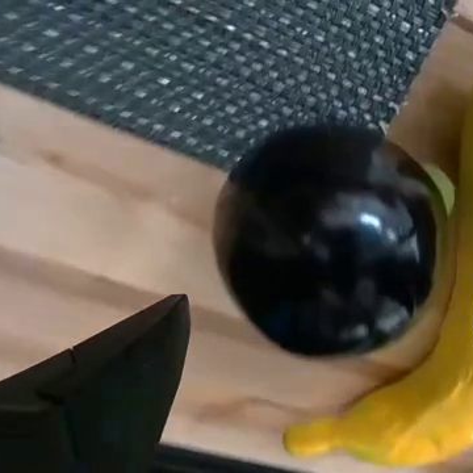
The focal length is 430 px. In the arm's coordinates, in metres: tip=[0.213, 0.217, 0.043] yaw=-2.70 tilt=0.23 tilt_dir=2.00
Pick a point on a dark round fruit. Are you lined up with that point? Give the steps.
Dark round fruit: pixel (329, 237)
Spot straight below the gripper: (340, 308)
Gap right in the image ≈ -0.004 m
Gap up in the image ≈ 0.023 m
Image right, in the arm's axes = (cos(yaw), sin(yaw)) = (cos(-2.70), sin(-2.70)) = (-0.904, -0.427)
Image up, in the arm's axes = (-sin(yaw), cos(yaw)) = (0.427, -0.904)
Move = gap right × image right + gap up × image up = -0.004 × (-0.904, -0.427) + 0.023 × (0.427, -0.904) = (0.013, -0.019) m
Target = tip + move = (0.213, 0.217) + (0.013, -0.019) = (0.226, 0.198) m
Distance to move = √(0.013² + (-0.019)²) = 0.023 m
Lined up (within 0.02 m)? 0.023 ≥ 0.02, so no
